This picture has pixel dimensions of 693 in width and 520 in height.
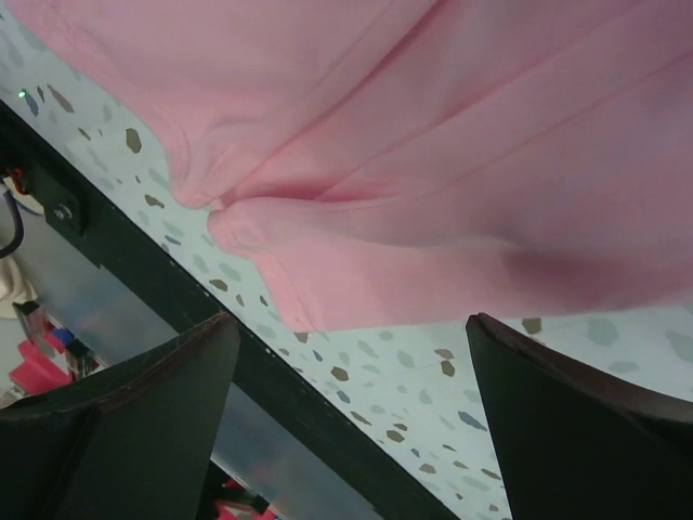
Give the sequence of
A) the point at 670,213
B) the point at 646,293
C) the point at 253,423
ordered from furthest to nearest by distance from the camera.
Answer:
1. the point at 253,423
2. the point at 646,293
3. the point at 670,213

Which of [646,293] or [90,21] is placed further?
[90,21]

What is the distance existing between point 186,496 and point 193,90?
0.565 ft

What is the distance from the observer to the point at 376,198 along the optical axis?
0.183 m

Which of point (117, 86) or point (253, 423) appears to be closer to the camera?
point (117, 86)

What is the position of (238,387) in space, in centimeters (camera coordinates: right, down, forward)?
(-11.8, 12.2, 42.9)

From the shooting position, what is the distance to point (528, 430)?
0.097 metres

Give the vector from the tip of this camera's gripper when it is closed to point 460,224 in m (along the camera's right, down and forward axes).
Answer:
(0.043, -0.035, 0.020)

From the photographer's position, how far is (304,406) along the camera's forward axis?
0.379 m

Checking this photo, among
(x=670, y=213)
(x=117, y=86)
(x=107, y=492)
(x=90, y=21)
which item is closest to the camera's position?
(x=107, y=492)

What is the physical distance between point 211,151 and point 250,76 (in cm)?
5.8

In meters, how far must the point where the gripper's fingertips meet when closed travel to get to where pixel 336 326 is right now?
0.119

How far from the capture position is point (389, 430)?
32.8 cm

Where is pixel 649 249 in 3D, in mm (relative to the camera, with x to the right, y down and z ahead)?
(95, -6, 137)

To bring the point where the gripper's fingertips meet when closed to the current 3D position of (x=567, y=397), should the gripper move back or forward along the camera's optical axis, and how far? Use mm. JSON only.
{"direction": "back", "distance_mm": 71}

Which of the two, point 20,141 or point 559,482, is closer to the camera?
point 559,482

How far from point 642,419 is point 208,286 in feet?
1.024

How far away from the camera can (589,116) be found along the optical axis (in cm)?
12.1

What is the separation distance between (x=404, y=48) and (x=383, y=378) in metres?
0.205

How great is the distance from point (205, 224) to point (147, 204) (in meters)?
0.056

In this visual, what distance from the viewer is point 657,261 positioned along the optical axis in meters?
0.138

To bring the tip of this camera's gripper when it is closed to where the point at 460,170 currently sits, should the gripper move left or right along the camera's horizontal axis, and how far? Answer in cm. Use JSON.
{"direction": "right", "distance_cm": 4.0}

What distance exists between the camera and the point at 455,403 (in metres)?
0.255

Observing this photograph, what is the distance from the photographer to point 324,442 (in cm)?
40.9

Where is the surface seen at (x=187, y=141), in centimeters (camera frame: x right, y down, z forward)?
(-8.9, -6.7, 22.6)

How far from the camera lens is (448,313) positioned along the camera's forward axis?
207 millimetres

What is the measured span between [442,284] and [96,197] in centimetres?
27.9
